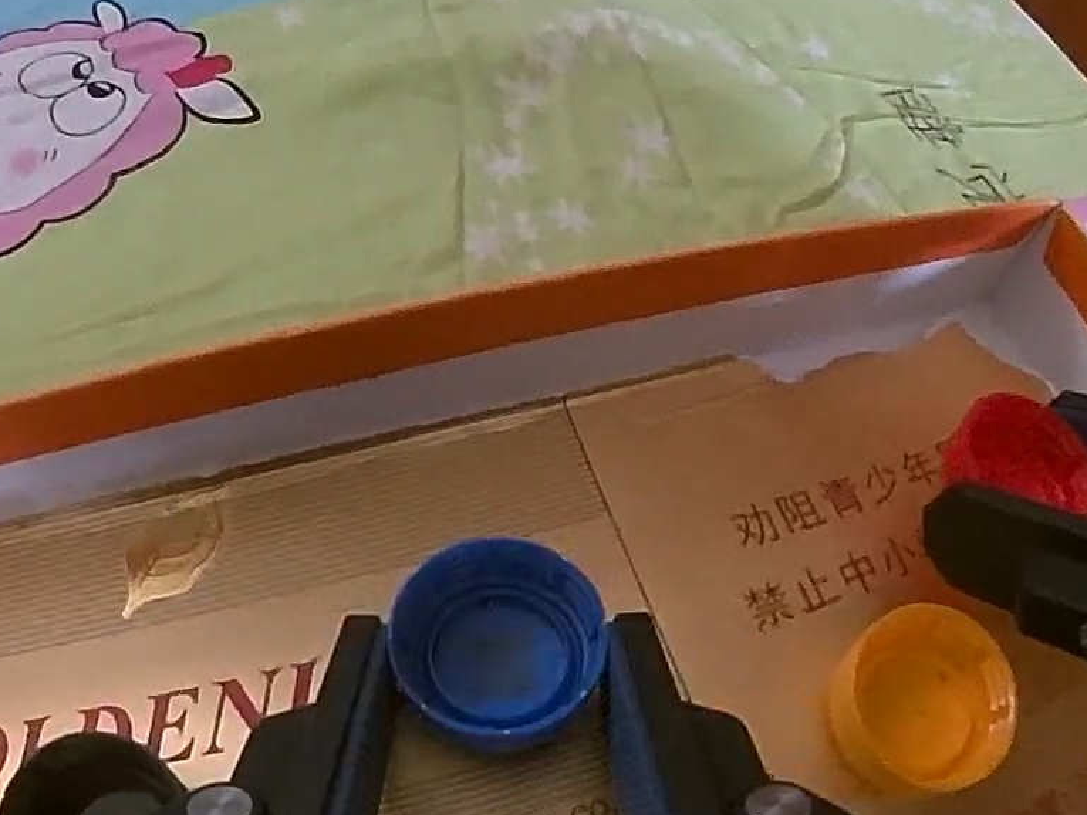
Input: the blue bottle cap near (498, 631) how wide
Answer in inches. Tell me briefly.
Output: My estimate is 1.2 inches.
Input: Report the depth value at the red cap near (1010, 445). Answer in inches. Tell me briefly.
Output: Close to 5.2 inches.
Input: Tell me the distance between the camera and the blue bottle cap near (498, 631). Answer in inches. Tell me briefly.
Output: I'd say 4.9 inches.
